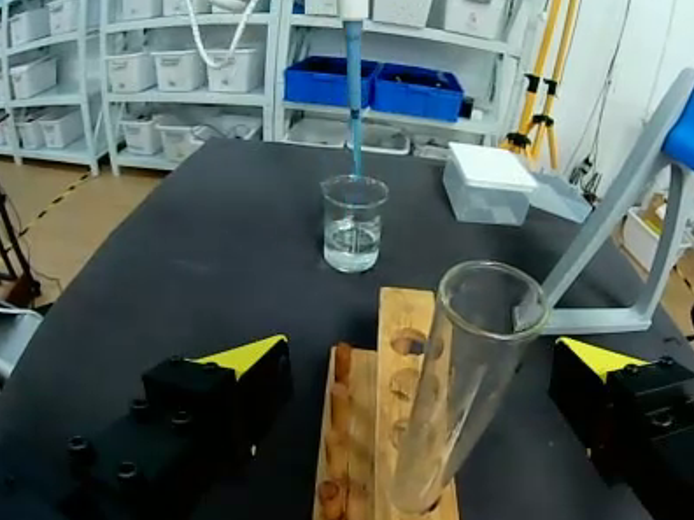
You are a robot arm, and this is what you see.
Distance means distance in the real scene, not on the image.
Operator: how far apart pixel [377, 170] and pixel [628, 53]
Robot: Just about 238.9 centimeters.
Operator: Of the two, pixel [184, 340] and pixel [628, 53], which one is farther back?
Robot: It would be pixel [628, 53].
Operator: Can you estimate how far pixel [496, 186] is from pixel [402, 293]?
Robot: Roughly 27.2 centimeters.
